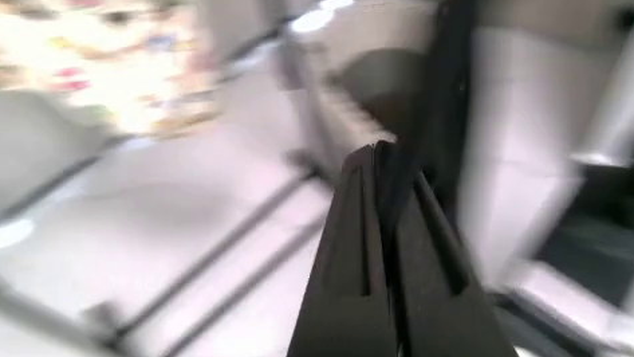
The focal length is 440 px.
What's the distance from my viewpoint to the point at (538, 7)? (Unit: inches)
Roughly 61.8in.
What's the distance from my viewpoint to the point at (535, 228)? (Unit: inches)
Roughly 45.5in.
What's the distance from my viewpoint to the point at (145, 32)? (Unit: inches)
Roughly 24.8in.
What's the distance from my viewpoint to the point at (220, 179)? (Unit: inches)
Roughly 57.5in.
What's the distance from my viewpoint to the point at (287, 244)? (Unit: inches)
Roughly 50.0in.
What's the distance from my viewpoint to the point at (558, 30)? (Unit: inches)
Roughly 61.8in.
